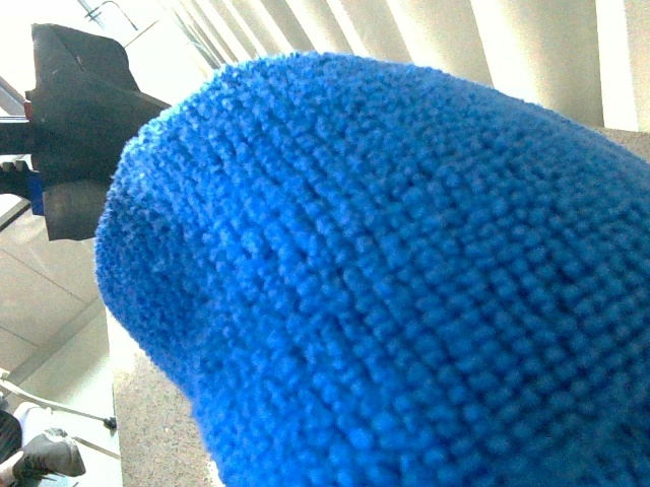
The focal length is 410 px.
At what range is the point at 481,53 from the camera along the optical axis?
516 millimetres

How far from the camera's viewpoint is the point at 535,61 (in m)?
0.476

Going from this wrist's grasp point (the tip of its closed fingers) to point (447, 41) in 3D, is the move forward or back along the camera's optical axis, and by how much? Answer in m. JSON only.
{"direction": "forward", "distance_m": 0.420}

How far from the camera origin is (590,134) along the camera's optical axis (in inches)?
3.34

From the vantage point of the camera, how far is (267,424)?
6.2 cm

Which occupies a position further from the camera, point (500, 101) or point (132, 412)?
point (132, 412)

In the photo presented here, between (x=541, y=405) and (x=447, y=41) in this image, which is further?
(x=447, y=41)

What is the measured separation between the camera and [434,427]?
0.178 feet

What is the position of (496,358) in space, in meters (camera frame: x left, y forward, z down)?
(-0.024, 0.057, 0.016)

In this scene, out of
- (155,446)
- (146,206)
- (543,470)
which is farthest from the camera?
(155,446)

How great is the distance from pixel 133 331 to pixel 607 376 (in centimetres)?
8.8

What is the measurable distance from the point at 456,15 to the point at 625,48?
191mm

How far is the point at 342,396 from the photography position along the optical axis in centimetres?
5.7

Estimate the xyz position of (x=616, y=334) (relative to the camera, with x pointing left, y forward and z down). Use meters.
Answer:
(-0.043, 0.059, 0.013)

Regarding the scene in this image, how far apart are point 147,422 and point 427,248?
0.553 metres

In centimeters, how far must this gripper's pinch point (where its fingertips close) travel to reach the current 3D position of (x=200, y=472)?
40.9

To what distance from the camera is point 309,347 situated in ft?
0.202

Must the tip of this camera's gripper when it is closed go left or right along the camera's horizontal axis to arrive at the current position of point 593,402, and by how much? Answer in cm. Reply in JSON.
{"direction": "right", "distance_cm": 3.0}

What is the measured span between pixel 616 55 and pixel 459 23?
0.600 ft

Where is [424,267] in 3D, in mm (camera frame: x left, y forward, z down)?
(-15, 62, 3)

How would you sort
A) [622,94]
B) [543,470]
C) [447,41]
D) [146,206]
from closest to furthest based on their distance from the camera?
[543,470]
[146,206]
[622,94]
[447,41]

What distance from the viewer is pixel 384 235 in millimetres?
64

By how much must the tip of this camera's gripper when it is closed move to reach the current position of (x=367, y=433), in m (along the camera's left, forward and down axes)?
(0.002, -0.046, 0.003)

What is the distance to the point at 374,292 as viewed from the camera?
6.2 cm

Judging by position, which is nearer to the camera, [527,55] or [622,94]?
[622,94]

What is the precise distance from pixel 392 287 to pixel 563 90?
0.548m

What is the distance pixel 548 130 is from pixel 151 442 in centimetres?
54.1
